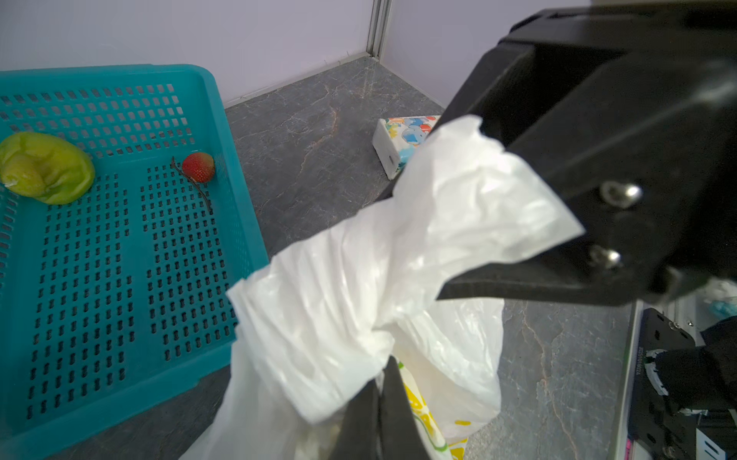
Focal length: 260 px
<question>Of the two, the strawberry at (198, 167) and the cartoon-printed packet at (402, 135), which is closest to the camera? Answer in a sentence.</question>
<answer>Between the strawberry at (198, 167) and the cartoon-printed packet at (402, 135), the one more in the foreground is the strawberry.</answer>
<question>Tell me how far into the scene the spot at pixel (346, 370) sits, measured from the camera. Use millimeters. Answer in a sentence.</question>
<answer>The z-distance from the camera to the spot at pixel (346, 370) is 68 mm.</answer>
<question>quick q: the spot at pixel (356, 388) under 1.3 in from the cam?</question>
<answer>no</answer>
